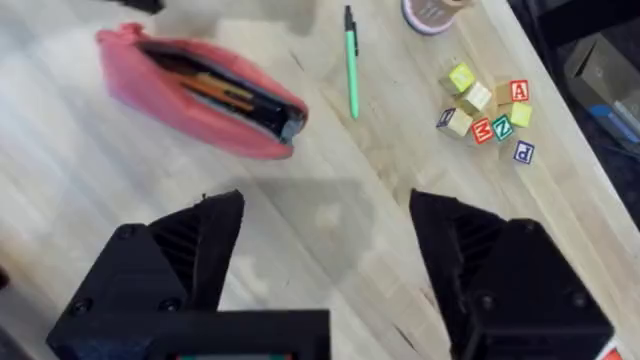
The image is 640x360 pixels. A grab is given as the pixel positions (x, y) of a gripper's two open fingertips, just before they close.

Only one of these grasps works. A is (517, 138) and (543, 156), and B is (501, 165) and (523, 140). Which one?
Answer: B

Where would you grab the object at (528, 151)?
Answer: [[507, 166], [517, 139]]

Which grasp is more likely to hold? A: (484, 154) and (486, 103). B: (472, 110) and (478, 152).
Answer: A

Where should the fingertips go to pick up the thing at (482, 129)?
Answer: [[480, 110], [494, 146]]

